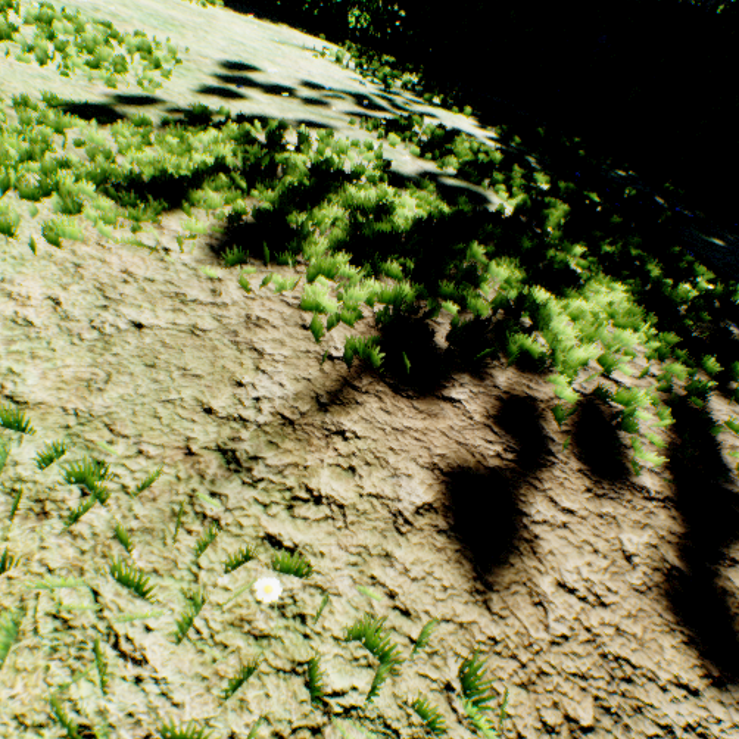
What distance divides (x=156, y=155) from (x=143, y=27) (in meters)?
3.21

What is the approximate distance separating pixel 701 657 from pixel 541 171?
4.71m

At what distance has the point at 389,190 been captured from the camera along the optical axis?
300cm

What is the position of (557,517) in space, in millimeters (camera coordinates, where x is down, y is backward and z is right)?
(479, -1496, 603)

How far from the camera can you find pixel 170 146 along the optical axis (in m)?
2.84

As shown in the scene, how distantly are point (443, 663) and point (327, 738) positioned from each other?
12.1 inches

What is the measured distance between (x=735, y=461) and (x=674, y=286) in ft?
5.91

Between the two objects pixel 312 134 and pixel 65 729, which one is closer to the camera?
pixel 65 729

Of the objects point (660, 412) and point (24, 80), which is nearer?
point (660, 412)

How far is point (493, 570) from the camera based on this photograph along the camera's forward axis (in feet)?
4.15

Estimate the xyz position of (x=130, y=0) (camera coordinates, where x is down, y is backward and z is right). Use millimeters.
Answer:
(-4144, -5565, -2707)

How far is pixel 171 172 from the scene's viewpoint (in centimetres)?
255

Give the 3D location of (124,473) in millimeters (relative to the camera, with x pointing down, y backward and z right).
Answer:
(261, -1154, -613)

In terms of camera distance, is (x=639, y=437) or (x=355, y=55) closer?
(x=639, y=437)

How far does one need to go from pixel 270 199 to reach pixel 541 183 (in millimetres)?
2927

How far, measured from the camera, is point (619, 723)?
1.03 meters

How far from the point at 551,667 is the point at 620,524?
64cm

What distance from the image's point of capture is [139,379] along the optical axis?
1418mm

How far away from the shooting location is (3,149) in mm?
2224

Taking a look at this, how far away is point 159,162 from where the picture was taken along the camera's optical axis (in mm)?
2617

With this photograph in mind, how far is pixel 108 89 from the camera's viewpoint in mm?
3477

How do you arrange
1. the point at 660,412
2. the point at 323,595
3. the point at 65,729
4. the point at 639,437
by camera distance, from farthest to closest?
the point at 660,412
the point at 639,437
the point at 323,595
the point at 65,729

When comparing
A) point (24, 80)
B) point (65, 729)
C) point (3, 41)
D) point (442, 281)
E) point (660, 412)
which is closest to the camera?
point (65, 729)
